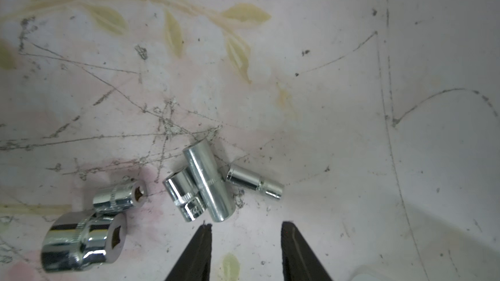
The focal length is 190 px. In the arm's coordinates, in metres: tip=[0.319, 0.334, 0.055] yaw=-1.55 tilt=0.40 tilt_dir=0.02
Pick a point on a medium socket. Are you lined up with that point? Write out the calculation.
Medium socket: at (209, 182)
Spot straight below the gripper: (245, 198)
Offset right in the picture ≈ -0.022 m
Offset up in the picture ≈ 0.015 m
Picture right, in the arm's axes = (cos(yaw), sin(yaw)) = (cos(-1.55), sin(-1.55)) = (0.021, -1.000)
Picture up, in the arm's axes = (-sin(yaw), cos(yaw)) = (1.000, 0.021)
Move = offset right × picture right + offset up × picture up = -0.022 × (0.021, -1.000) + 0.015 × (1.000, 0.021) = (0.015, 0.022) m
Goal = tip + move = (0.319, 0.334) + (0.015, 0.022) = (0.334, 0.356) m
Distance to move = √(0.015² + 0.022²) = 0.027 m
Lined up (within 0.02 m)? 0.027 ≥ 0.02, so no
